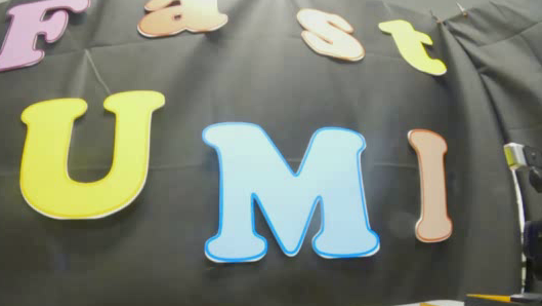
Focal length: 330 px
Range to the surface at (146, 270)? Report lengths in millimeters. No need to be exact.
Approximately 616 mm.
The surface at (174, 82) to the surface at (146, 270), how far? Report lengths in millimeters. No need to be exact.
It comes to 555 mm.
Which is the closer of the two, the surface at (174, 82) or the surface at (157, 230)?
The surface at (157, 230), I think.
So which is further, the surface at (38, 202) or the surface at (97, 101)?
The surface at (97, 101) is further away.
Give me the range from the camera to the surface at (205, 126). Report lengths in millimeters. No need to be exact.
It's about 804 mm away.
